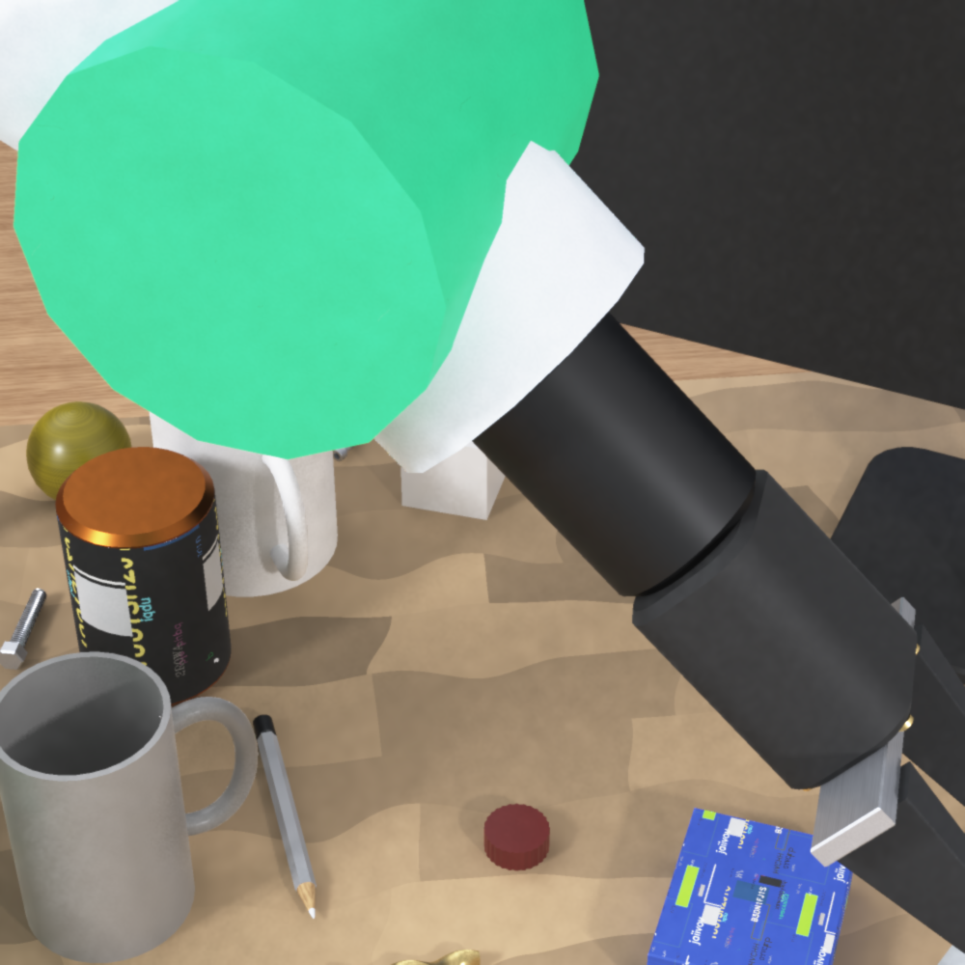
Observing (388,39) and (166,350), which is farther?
(166,350)

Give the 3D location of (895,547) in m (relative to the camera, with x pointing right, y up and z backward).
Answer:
(0.217, -0.034, -1.081)

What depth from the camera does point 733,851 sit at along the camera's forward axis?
0.894 m

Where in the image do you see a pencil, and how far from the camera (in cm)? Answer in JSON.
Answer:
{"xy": [286, 811], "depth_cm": 93.7}

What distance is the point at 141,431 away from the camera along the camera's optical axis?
3.863ft

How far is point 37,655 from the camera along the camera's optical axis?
103.1cm

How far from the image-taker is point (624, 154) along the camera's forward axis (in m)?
1.016

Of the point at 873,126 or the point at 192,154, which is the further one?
the point at 873,126

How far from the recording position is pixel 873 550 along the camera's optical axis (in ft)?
3.540

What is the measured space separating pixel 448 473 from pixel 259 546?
117mm

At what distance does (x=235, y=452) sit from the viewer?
1.007 m

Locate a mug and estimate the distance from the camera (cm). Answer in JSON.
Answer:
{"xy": [114, 819], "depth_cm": 83.0}

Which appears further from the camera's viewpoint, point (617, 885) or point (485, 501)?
point (485, 501)

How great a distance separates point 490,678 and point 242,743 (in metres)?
0.170

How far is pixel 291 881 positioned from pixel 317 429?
49.5 centimetres

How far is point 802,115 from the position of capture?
961mm

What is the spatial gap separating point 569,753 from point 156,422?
0.860 feet

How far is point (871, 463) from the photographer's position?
1137 mm

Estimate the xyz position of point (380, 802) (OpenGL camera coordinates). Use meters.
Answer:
(-0.047, -0.148, -0.953)
